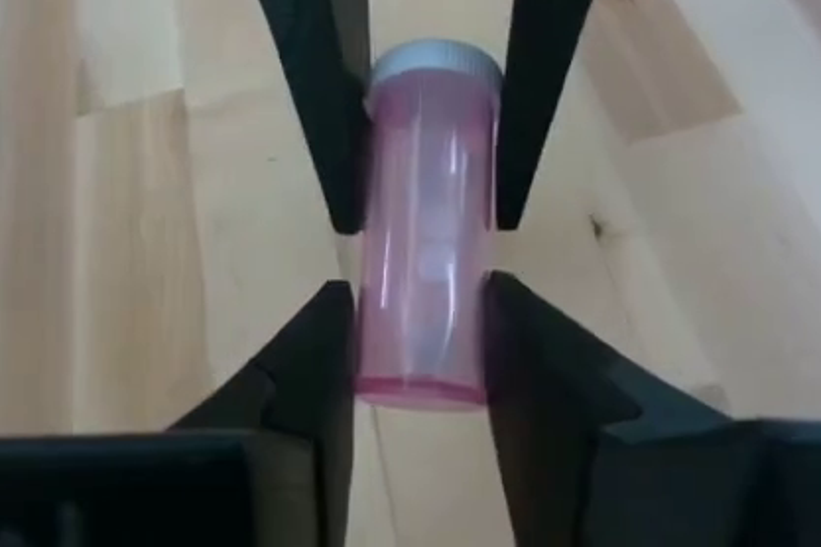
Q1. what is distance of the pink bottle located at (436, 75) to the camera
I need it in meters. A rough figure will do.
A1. Roughly 0.11 m from the viewpoint.

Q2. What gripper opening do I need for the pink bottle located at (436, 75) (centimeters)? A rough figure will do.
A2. Something like 2 cm.

